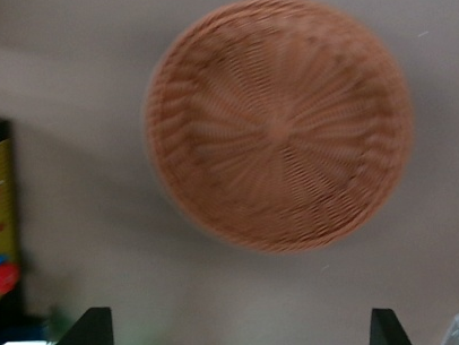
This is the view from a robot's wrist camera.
Query: Find the depth of the basket.
Result: 52.4 cm
Query: How wide is the basket, so I know how far to open the claw?
Result: 28.9 cm
Query: Camera-to-red button range?
Result: 58.2 cm
